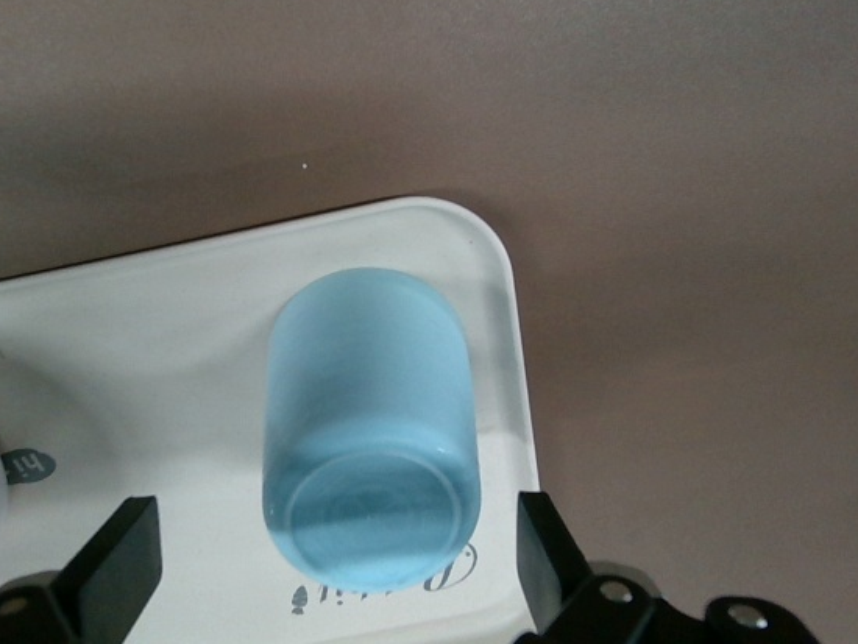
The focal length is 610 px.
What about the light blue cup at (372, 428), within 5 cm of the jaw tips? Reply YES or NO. YES
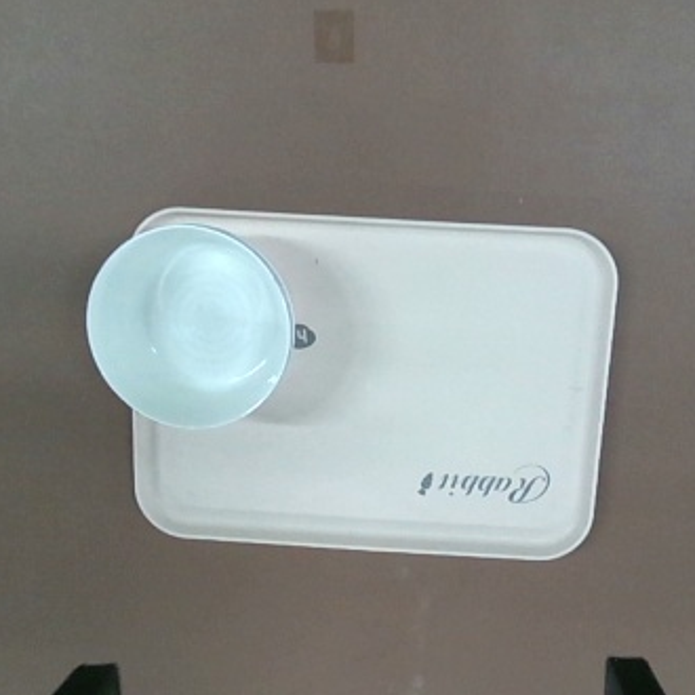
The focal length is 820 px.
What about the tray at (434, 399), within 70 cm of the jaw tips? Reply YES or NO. YES
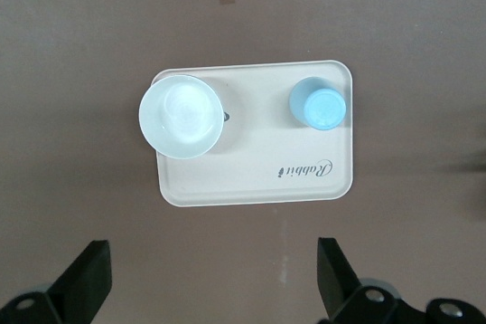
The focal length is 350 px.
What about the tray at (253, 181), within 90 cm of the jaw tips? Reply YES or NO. YES
